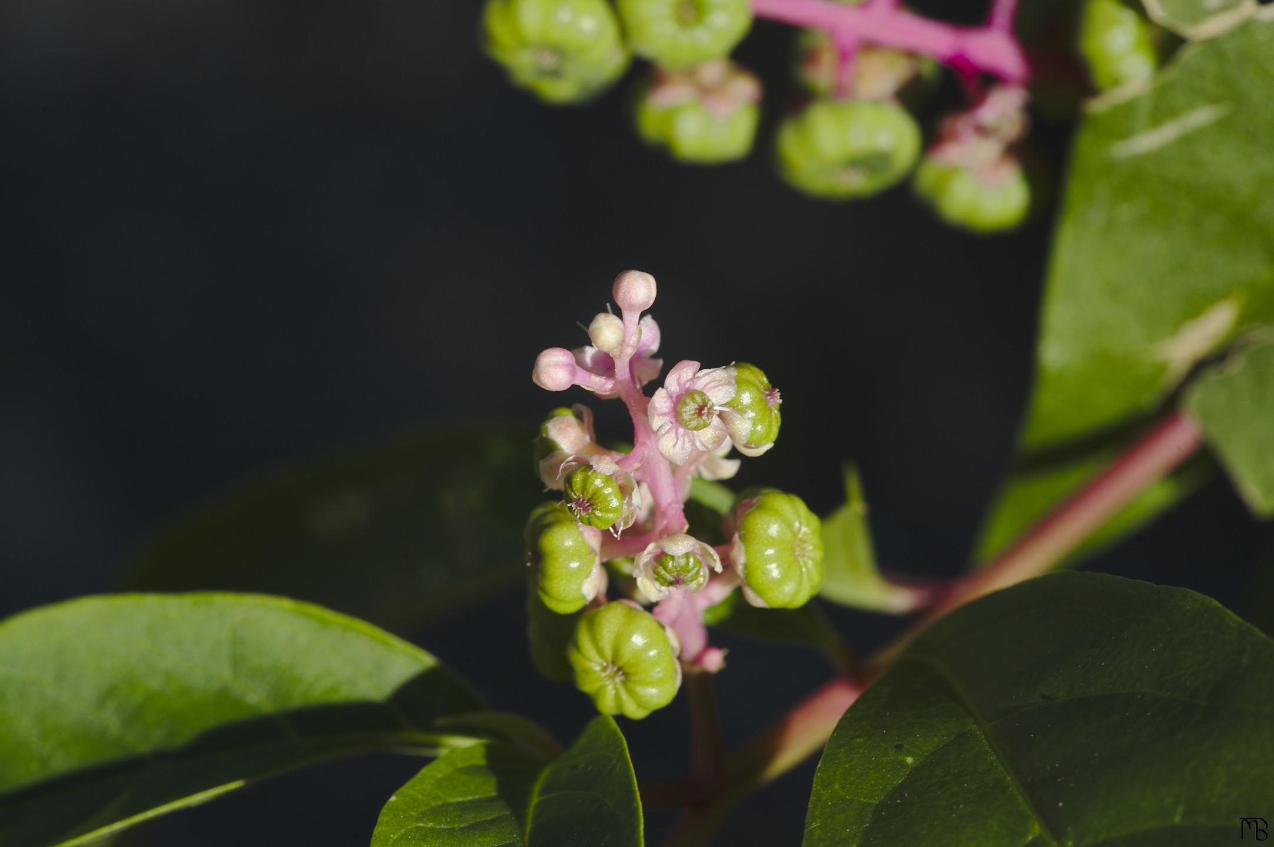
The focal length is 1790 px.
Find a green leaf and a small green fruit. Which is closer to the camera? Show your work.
Green leaf: at (366, 530), depth ≈ 14.1 cm
Small green fruit: at (848, 148), depth ≈ 11.3 cm
Depths: 11.3 < 14.1
Closer to the camera: small green fruit
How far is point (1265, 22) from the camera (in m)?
0.103
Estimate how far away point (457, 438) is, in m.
0.137
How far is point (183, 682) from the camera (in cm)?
10.5
